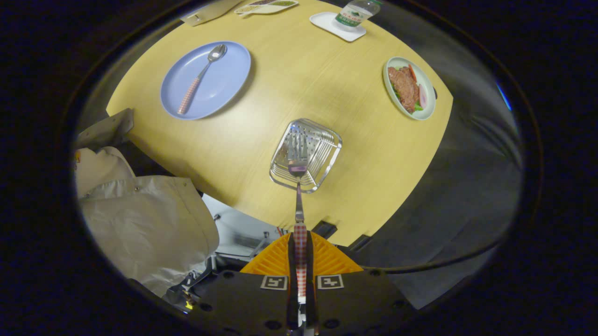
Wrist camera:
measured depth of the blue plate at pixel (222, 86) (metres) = 0.216
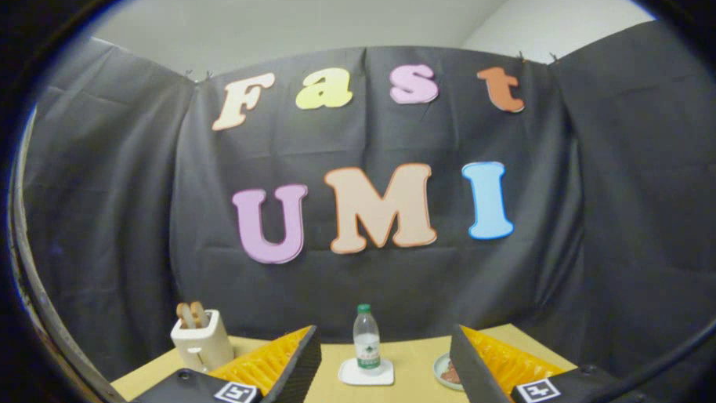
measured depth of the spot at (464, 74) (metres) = 0.845
